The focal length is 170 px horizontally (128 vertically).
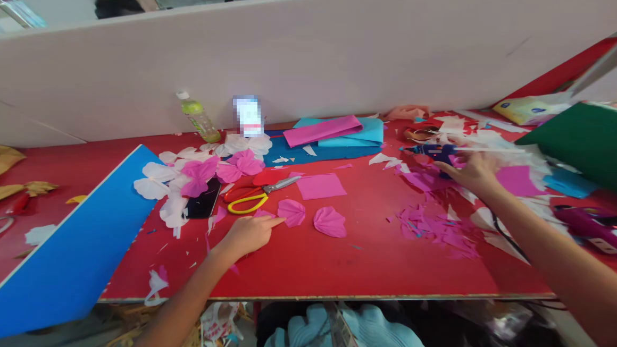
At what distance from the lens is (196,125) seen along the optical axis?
49.2cm

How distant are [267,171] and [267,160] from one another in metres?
0.06

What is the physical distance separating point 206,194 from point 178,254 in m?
0.18

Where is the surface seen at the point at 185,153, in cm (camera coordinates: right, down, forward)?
(-41.6, -8.9, 50.6)

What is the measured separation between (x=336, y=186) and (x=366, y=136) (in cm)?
25.1

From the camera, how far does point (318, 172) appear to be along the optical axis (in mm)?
470

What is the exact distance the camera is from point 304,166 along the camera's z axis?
48.5cm

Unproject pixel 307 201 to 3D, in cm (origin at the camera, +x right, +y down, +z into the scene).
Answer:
(-0.4, 8.7, 40.1)

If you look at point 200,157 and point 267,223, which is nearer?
point 267,223

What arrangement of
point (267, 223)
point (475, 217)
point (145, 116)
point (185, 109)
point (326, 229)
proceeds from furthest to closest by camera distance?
point (145, 116) > point (185, 109) > point (475, 217) > point (326, 229) > point (267, 223)

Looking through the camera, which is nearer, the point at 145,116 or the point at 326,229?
the point at 326,229

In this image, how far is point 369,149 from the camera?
1.782 feet

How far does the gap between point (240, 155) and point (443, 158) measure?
0.53 meters

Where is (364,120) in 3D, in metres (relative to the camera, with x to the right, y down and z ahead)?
(0.177, -0.229, 0.579)

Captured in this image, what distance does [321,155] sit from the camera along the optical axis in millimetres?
519

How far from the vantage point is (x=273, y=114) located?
1.920 feet

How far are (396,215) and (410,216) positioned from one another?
2.6 cm

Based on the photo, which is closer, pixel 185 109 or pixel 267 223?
pixel 267 223

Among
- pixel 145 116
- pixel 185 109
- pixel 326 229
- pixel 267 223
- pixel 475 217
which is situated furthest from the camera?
pixel 145 116

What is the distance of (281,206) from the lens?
1.270 ft

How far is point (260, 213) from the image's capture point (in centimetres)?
37.4

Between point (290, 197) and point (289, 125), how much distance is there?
0.35 meters

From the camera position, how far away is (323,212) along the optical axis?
381 mm
